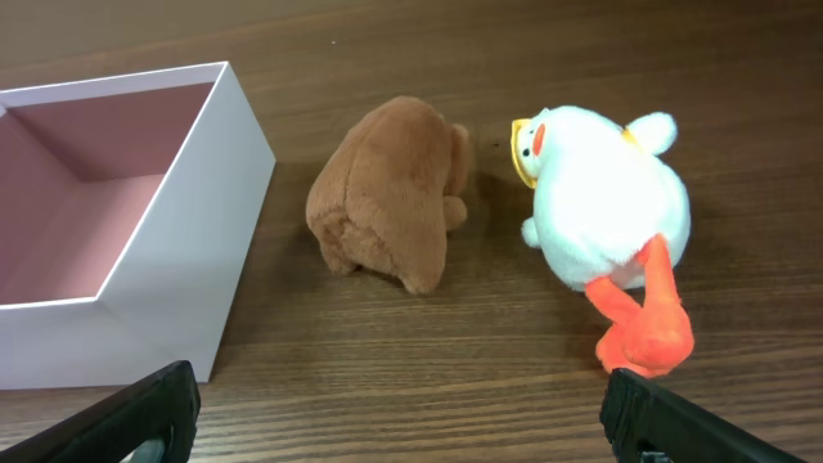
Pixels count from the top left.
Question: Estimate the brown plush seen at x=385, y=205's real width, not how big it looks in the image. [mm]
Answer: Approximately 92 millimetres.

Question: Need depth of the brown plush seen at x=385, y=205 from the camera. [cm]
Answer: Depth: 21.1 centimetres.

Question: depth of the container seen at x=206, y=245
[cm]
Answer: 24.2 centimetres from the camera.

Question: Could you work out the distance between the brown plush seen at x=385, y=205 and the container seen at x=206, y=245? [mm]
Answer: Close to 112 millimetres.

